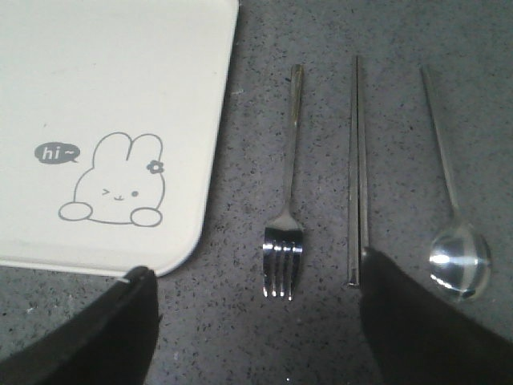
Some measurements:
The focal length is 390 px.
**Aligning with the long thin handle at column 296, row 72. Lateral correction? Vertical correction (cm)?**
3.0 centimeters right, then 4.3 centimeters up.

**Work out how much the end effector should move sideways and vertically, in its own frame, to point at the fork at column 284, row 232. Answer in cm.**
1.5 centimeters right, then 4.7 centimeters down.

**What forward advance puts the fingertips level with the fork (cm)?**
Around 12.7 centimeters.

